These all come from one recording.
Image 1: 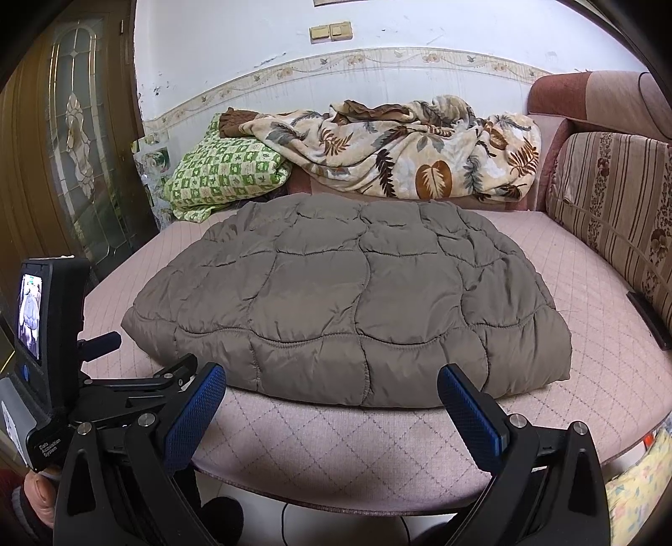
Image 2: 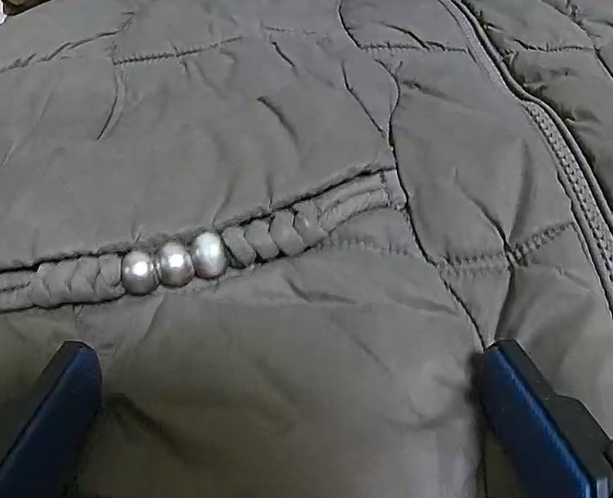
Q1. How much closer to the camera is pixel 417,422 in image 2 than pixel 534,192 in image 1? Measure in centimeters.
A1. 51.7 cm.

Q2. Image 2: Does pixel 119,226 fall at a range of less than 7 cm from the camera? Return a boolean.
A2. False

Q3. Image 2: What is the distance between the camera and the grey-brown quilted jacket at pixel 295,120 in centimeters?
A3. ~15.0 cm.

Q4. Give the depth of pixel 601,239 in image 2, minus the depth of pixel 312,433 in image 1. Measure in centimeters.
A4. -9.3 cm.

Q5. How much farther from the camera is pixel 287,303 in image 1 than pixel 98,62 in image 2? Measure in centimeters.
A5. 4.9 cm.

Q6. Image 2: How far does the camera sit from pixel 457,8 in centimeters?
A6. ~21.8 cm.

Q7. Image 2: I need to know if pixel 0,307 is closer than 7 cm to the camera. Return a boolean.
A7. False

